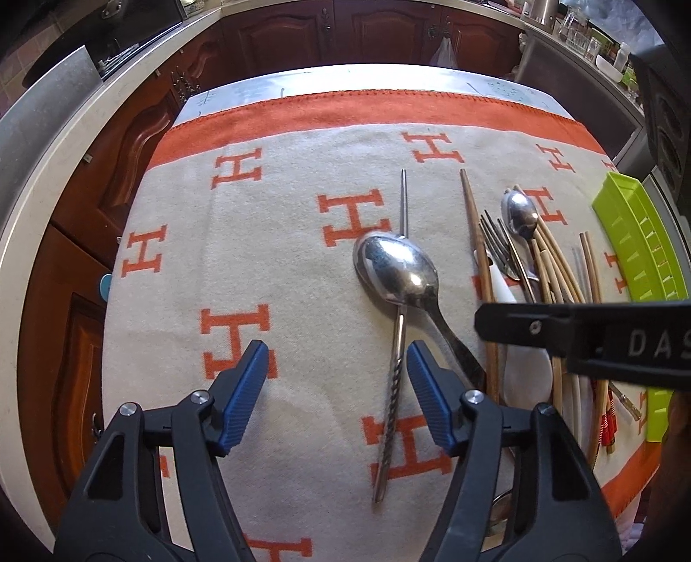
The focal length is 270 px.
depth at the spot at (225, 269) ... 16.7 centimetres
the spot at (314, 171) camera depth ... 20.0 centimetres
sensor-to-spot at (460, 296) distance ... 15.3 centimetres
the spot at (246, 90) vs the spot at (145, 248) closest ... the spot at (145, 248)
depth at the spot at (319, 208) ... 18.4 centimetres
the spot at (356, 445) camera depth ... 12.0 centimetres
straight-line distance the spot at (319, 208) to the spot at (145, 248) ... 14.9 centimetres
